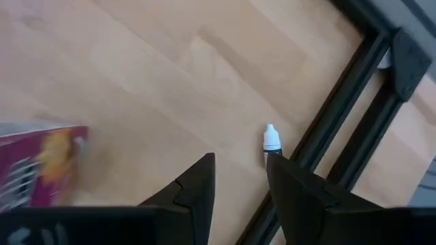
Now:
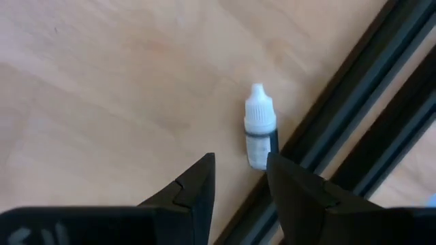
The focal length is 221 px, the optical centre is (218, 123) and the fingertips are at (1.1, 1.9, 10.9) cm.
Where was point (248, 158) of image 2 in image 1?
[266, 168]
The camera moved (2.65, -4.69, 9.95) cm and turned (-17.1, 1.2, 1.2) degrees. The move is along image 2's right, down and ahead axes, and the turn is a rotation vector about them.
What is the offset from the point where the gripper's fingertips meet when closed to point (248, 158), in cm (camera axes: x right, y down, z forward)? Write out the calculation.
Match in image 1: (266, 168)
Lens distortion: small
Without the rotation = (266, 168) rotated by (17.1, -1.2, -1.2) degrees = (261, 100)
Disparity in y = 100 - 158 = -58 px
Pixels from centre = 100 - 123 = -23 px
Depth = (focal length · move down - pixels from centre · move ahead) / disparity = (221 · (-4.69) - (-23) · 9.95) / (-58) = (-1036.49 - (-228.85)) / (-58) = -807.64 / (-58) = 13.9 cm
Right of the camera = (x - centre x) · depth / focal length = (248 - 218) · 13.9 / 221 = 1.9 cm
Down from the camera = (y - centre y) · depth / focal length = (158 - 123) · 13.9 / 221 = 2.2 cm
From the fingertips = (right, down, depth) - fingertips = (1.9, 2.2, 13.9) - (1.1, 1.9, 10.9) = (0.8, 0.3, 3.0) cm
Is that point where the fingertips would close? no
